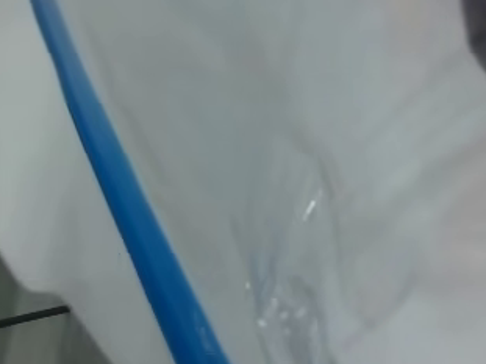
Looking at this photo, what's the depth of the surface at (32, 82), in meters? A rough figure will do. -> about 0.57 meters
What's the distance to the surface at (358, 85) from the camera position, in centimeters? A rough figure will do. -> about 34 centimeters
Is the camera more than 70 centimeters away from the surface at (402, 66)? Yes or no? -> no
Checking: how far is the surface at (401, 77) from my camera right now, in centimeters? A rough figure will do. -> about 32 centimeters
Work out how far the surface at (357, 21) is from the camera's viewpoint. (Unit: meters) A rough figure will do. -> about 0.34 meters
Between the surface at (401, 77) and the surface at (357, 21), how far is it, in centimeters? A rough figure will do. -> about 3 centimeters
